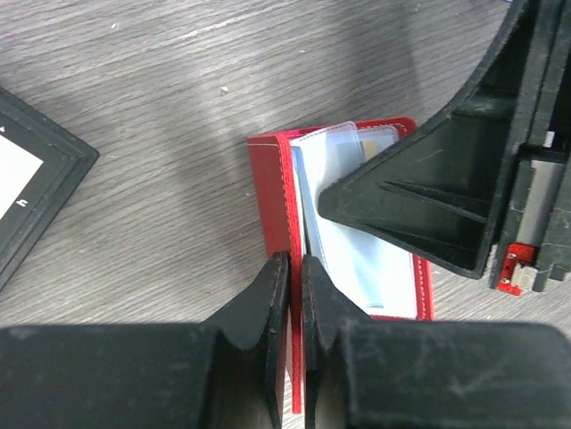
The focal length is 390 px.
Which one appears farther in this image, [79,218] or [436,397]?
[79,218]

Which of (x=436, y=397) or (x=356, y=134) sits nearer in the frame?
(x=436, y=397)

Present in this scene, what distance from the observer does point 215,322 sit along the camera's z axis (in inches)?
3.24

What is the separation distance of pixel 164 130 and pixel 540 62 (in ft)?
0.501

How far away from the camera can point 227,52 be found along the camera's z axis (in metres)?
0.188

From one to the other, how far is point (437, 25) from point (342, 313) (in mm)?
197

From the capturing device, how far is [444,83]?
0.223 m

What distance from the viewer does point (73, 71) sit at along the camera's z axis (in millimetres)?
171

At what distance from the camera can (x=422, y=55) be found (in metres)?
0.216

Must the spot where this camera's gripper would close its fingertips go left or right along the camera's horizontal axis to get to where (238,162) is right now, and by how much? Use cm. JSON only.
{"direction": "left", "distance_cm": 2.6}

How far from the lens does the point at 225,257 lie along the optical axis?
204mm

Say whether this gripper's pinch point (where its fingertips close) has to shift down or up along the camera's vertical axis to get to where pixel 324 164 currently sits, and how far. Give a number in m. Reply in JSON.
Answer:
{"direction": "up", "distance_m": 0.042}

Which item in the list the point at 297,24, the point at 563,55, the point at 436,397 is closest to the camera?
the point at 436,397

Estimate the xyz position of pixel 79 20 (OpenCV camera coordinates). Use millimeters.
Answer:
(-89, -84, 169)

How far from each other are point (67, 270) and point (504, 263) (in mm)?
186

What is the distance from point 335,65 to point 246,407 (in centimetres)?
18.4

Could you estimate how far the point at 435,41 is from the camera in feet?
0.712

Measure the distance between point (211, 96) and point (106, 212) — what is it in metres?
0.074

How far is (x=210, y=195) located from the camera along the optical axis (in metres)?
0.197

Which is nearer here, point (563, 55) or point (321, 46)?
point (563, 55)

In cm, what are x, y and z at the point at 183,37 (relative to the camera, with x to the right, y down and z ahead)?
(-4.8, -8.3, 18.1)

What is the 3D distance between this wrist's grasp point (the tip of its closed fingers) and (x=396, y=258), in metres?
0.063

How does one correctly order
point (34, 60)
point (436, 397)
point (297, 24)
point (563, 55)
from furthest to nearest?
point (297, 24) > point (34, 60) > point (563, 55) > point (436, 397)

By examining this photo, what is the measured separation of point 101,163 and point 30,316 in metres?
0.079

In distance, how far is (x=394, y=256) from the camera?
186 millimetres

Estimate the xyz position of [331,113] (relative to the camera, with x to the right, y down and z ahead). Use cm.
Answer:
(2.5, -5.5, 20.7)

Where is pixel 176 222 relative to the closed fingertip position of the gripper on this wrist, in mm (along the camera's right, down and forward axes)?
(-57, -14, 45)
